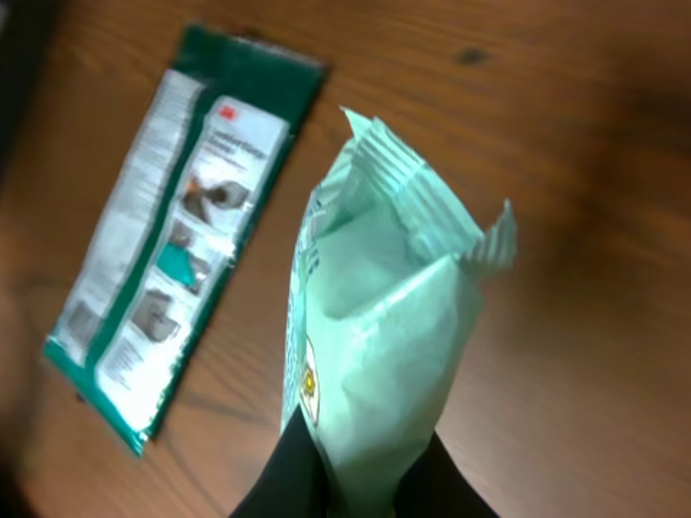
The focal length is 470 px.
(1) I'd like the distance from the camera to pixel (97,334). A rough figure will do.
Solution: Roughly 14 inches
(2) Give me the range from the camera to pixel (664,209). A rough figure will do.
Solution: Roughly 9 inches
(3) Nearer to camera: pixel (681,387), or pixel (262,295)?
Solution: Pixel (681,387)
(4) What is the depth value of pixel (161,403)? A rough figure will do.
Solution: Roughly 13 inches
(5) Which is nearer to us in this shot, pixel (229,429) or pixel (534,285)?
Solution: Pixel (534,285)
